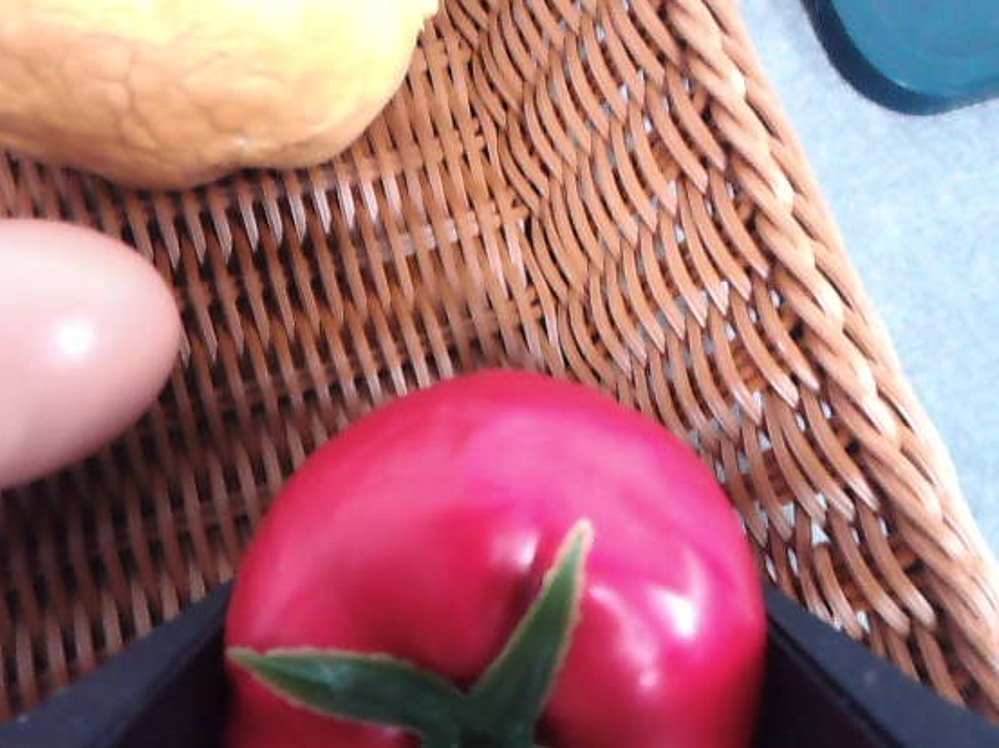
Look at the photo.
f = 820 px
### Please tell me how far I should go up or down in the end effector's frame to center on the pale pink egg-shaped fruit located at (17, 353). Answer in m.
up 0.032 m

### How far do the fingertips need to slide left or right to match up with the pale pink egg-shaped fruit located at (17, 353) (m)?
left 0.076 m

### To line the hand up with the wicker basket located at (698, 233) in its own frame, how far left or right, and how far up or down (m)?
right 0.036 m; up 0.047 m

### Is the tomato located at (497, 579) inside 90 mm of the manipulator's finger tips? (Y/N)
Y

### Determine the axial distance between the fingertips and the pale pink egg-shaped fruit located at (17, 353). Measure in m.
0.020 m

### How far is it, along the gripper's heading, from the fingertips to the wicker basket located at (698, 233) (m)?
0.044 m

